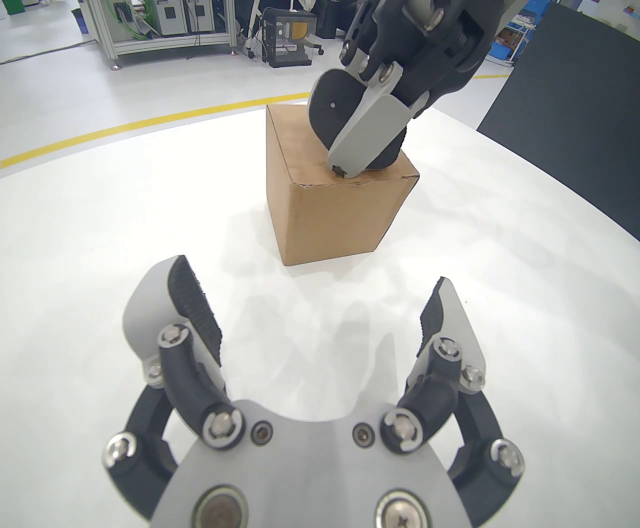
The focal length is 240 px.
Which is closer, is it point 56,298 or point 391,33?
point 391,33

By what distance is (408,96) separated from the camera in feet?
0.33

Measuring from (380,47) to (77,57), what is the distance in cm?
363.6

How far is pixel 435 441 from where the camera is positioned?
0.13 metres

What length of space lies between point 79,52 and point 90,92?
1.24 meters

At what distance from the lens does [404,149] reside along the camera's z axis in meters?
0.32

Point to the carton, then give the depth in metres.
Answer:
(335, 220), 0.159 metres

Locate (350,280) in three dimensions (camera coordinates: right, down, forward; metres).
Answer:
(0.031, 0.010, 0.192)

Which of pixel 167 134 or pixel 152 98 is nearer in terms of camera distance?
pixel 167 134

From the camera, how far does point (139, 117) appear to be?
148.3 centimetres

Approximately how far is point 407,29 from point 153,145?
0.940 ft

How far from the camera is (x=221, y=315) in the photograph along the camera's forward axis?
164mm

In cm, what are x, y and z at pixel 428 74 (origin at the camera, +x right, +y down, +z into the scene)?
(4.8, -7.9, 9.3)

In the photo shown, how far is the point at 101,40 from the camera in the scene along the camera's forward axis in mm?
1732

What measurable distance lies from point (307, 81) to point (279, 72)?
0.989ft

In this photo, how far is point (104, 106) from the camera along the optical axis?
5.004 ft

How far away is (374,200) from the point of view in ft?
0.50

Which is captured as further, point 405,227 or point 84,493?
point 405,227
